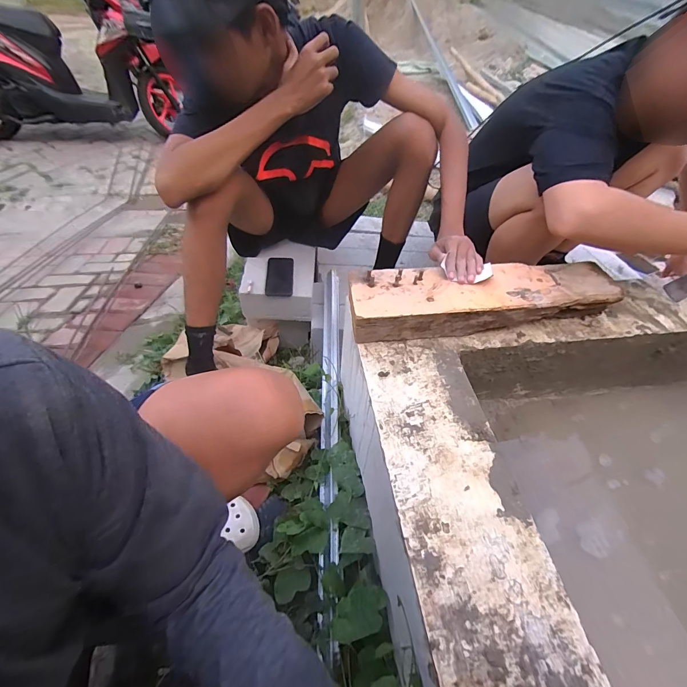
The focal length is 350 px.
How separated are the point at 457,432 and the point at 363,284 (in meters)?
0.279

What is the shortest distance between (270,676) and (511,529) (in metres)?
0.293

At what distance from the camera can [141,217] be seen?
2269mm

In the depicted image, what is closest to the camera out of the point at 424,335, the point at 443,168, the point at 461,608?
the point at 461,608

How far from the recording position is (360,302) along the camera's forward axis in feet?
1.859

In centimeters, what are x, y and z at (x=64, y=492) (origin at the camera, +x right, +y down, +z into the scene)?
(-15.0, 8.0, 18.6)

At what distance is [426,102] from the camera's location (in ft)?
2.430

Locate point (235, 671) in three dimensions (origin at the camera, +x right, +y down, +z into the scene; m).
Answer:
(-0.086, 0.261, 0.275)

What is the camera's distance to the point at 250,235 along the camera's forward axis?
1040mm

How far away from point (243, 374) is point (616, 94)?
40.06 inches

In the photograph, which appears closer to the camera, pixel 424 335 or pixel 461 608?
pixel 461 608

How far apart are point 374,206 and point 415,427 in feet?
7.077

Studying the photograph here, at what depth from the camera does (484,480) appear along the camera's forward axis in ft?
1.459

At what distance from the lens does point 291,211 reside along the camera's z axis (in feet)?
3.261

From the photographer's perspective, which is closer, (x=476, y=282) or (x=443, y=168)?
(x=476, y=282)

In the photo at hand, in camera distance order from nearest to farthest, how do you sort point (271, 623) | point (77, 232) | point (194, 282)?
point (271, 623), point (194, 282), point (77, 232)

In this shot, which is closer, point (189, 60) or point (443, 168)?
point (189, 60)

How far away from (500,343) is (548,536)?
34.5 cm

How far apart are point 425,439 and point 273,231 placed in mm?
813

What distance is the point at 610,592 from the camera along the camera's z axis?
555 mm

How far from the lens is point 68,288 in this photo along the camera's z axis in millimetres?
1540

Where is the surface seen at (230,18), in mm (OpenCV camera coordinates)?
(-193, -555, 590)

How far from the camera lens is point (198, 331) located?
30.73 inches
